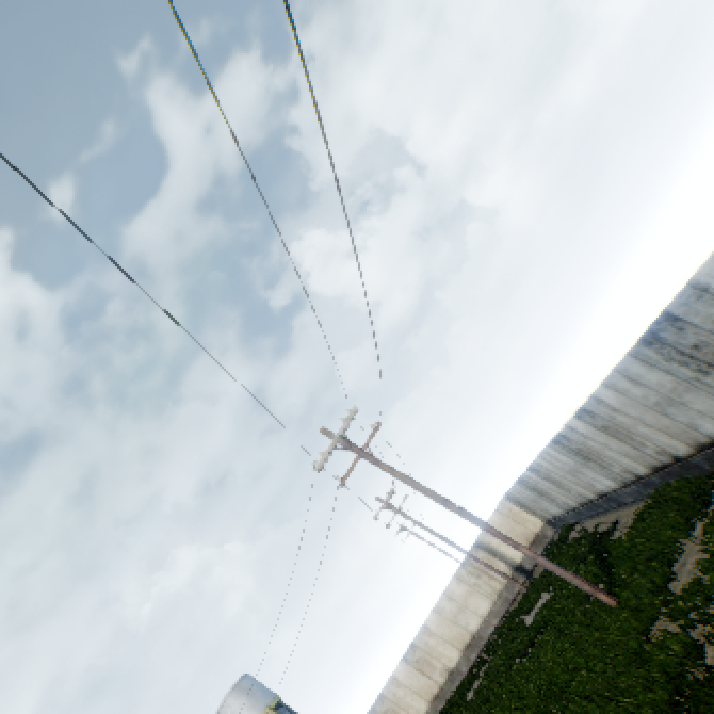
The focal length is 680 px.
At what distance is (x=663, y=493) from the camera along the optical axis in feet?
70.2

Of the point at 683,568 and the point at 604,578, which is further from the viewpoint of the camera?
the point at 604,578

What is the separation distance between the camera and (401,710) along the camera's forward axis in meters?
39.7

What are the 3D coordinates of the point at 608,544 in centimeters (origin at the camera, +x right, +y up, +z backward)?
(869, -679, -2456)

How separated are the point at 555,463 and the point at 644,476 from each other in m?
5.22

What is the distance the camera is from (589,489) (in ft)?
93.3

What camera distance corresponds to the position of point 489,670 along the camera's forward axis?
104 feet

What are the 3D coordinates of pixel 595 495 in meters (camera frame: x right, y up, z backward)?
(9.57, -5.91, -28.80)

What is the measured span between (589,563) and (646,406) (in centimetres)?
882

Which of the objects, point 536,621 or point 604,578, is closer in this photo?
point 604,578

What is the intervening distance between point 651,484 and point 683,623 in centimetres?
991

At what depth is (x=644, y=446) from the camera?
20278 millimetres

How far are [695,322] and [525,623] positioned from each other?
2298cm

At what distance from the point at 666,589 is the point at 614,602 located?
259 centimetres

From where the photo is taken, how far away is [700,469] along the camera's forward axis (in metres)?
19.4

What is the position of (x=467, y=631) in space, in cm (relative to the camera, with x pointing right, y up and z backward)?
(665, -1703, -4083)

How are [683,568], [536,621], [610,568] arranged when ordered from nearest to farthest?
[683,568], [610,568], [536,621]

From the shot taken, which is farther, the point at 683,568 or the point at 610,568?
the point at 610,568

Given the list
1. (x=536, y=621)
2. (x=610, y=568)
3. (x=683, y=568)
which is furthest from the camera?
(x=536, y=621)

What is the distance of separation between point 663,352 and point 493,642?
88.4 ft

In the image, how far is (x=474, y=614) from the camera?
4114cm

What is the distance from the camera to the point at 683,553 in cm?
1756

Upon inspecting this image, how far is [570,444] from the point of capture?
24.2 meters
